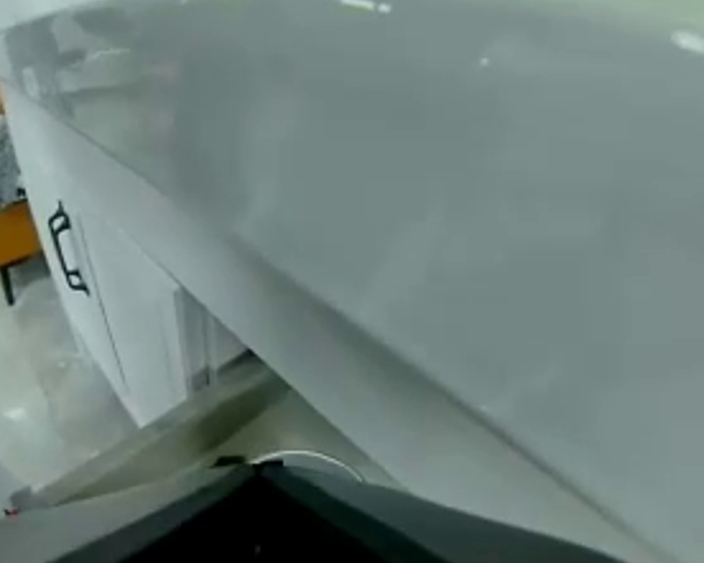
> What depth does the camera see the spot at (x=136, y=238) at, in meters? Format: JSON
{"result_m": 0.231}
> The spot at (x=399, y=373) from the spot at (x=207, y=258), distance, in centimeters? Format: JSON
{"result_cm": 10.4}
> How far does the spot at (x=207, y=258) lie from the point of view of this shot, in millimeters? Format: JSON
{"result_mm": 169}
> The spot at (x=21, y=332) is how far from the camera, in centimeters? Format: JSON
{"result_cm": 84.1}
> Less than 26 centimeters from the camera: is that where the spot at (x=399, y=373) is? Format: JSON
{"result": true}
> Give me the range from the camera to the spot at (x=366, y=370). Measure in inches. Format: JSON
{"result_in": 5.1}
